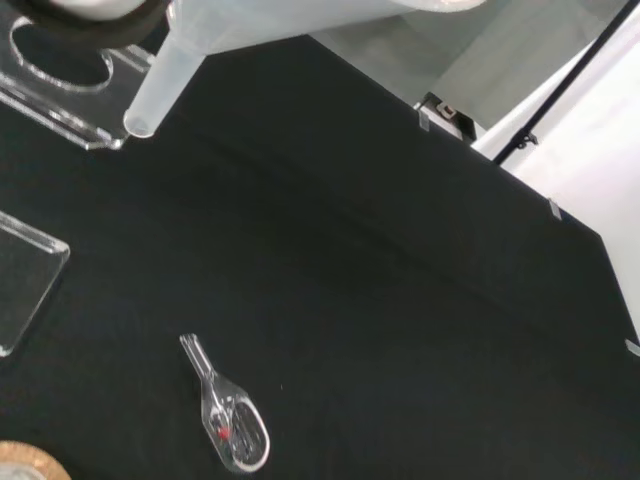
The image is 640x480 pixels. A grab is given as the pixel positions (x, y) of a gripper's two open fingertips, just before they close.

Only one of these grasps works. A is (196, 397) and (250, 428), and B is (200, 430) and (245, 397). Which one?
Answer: B

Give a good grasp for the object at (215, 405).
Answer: [[187, 426], [245, 387]]

